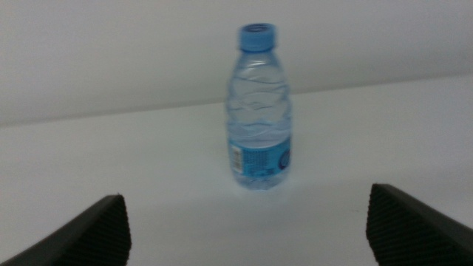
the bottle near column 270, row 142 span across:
6.0 cm.
